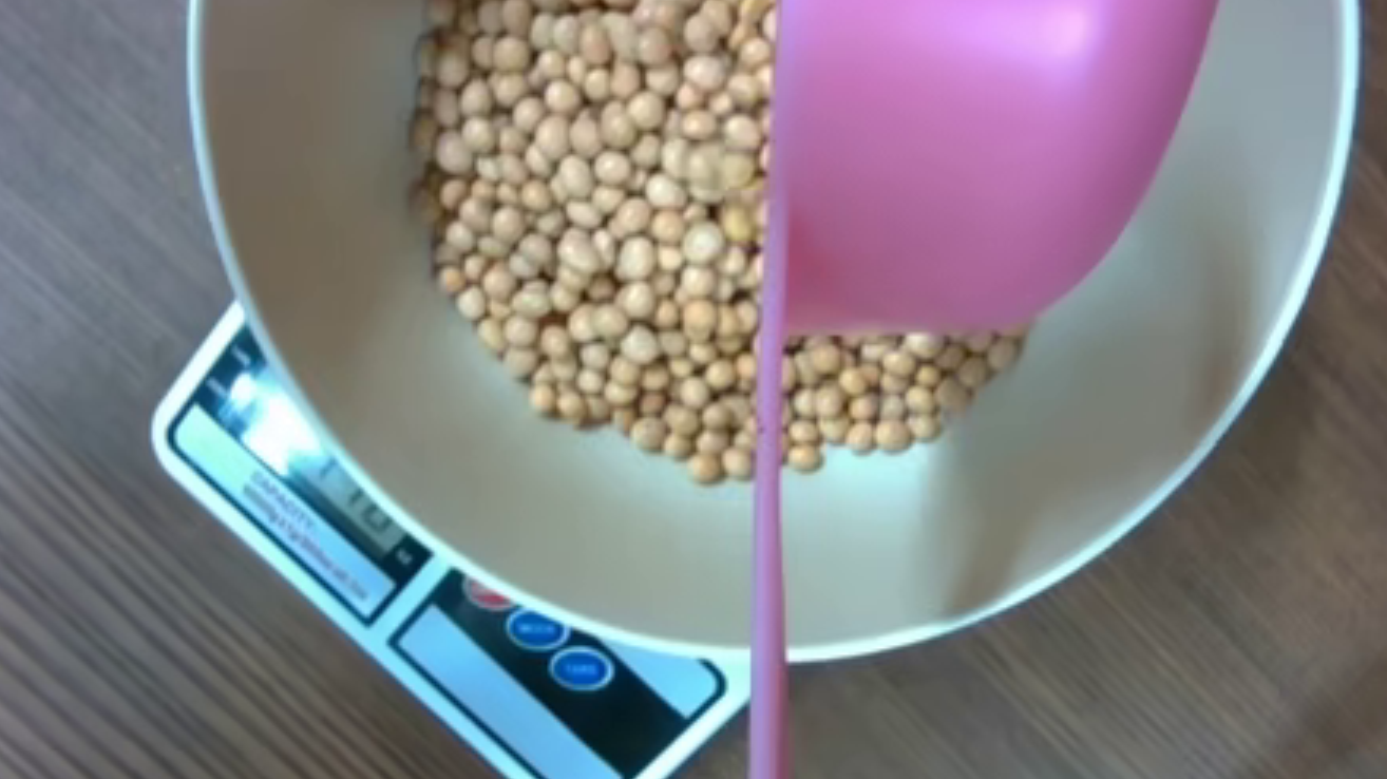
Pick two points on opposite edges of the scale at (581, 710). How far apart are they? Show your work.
Actual span ≈ 15.3 cm
Opposite edges: (166, 399), (679, 765)
Apparent span = √((679 - 166)² + (765 - 399)²) = 630 px
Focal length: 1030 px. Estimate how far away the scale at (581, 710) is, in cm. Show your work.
Depth = focal length × actual span / apparent span = 1030 × 15.3 / 630 = 25.0 cm
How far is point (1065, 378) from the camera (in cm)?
19.2
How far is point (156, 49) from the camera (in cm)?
24.6
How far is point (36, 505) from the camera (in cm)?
26.7
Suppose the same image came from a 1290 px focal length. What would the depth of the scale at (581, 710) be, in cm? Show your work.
Depth = focal length × actual span / apparent span = 1290 × 15.3 / 630 = 31.3 cm
